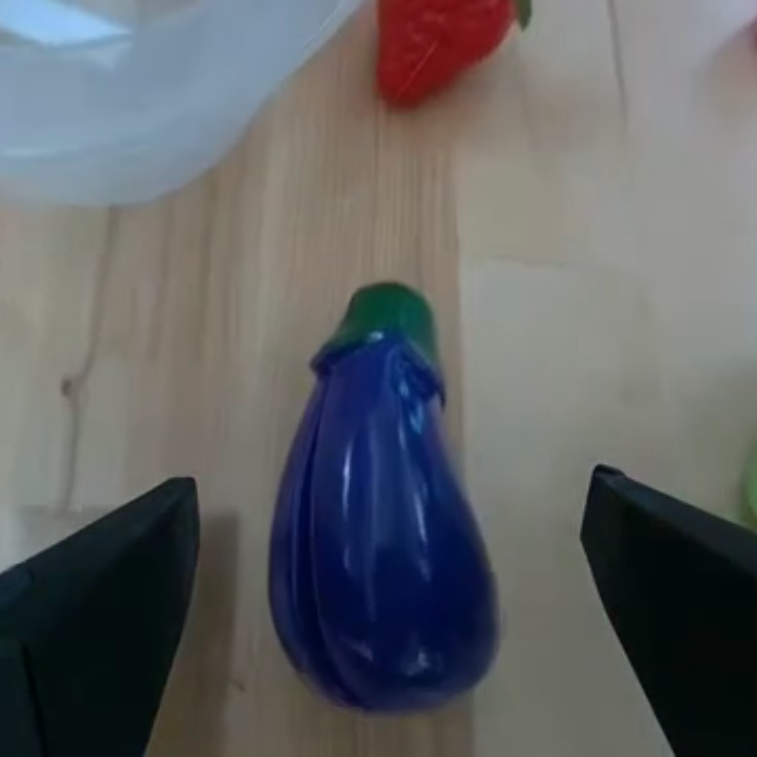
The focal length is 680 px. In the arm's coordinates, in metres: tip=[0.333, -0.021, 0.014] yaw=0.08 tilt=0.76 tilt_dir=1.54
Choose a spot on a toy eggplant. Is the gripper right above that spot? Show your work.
Toy eggplant: at (385, 619)
Spot straight below the gripper: (387, 504)
Error right in the image ≈ -0.003 m
Error up in the image ≈ -0.019 m
Image right, in the arm's axes = (cos(yaw), sin(yaw)) = (cos(0.08), sin(0.08)) = (0.997, 0.080)
Image up, in the arm's axes = (-sin(yaw), cos(yaw)) = (-0.080, 0.997)
Move = error right × image right + error up × image up = -0.003 × (0.997, 0.080) + (-0.019) × (-0.080, 0.997) = (-0.001, -0.019) m
Target = tip + move = (0.333, -0.021) + (-0.001, -0.019) = (0.332, -0.040) m
Length of the move = √((-0.001)² + (-0.019)²) = 0.019 m
Lined up (within 0.02 m)? 0.019 < 0.02, so yes
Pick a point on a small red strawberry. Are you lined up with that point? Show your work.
Small red strawberry: at (440, 34)
Spot straight below the gripper: (387, 504)
Error right in the image ≈ 0.014 m
Error up in the image ≈ 0.102 m
Image right, in the arm's axes = (cos(yaw), sin(yaw)) = (cos(0.08), sin(0.08)) = (0.997, 0.080)
Image up, in the arm's axes = (-sin(yaw), cos(yaw)) = (-0.080, 0.997)
Move = error right × image right + error up × image up = 0.014 × (0.997, 0.080) + 0.102 × (-0.080, 0.997) = (0.006, 0.103) m
Target = tip + move = (0.333, -0.021) + (0.006, 0.103) = (0.339, 0.082) m
Length of the move = √(0.006² + 0.103²) = 0.103 m
Lined up (within 0.02 m)? 0.103 ≥ 0.02, so no
